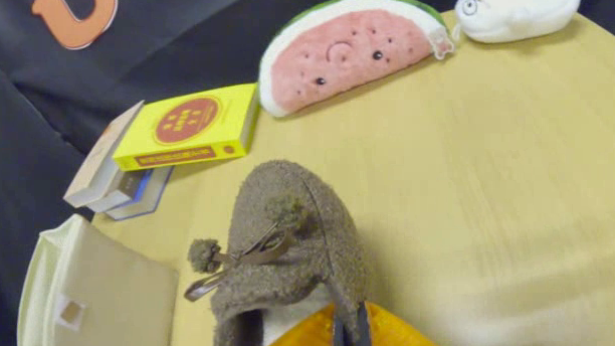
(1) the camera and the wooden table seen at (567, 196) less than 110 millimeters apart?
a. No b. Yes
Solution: a. No
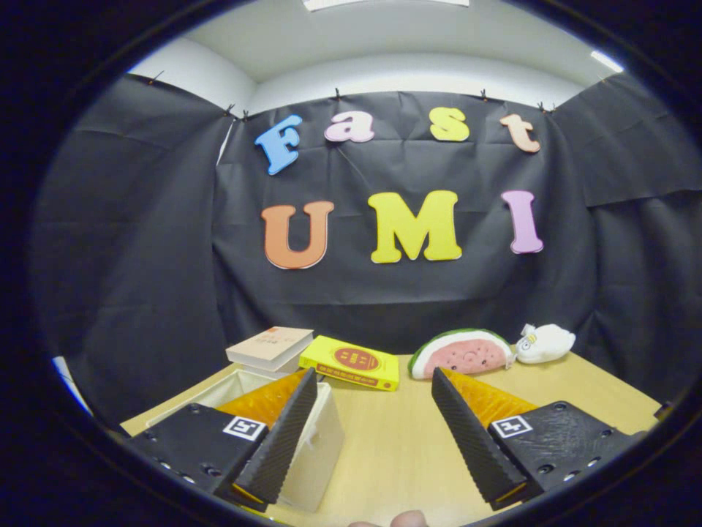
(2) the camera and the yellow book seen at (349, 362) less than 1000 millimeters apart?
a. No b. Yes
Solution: b. Yes
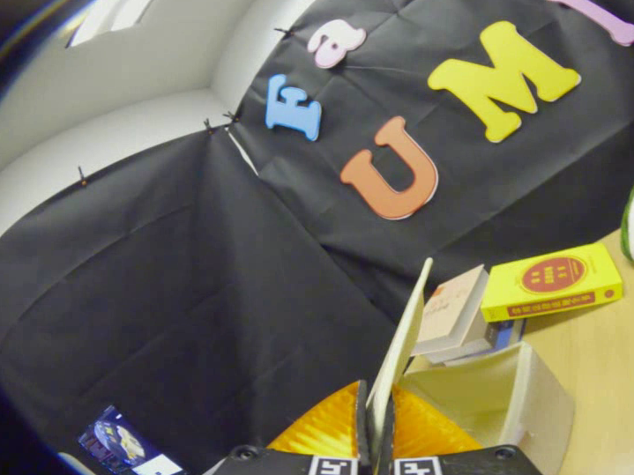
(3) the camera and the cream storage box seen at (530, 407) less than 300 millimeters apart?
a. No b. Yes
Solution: b. Yes
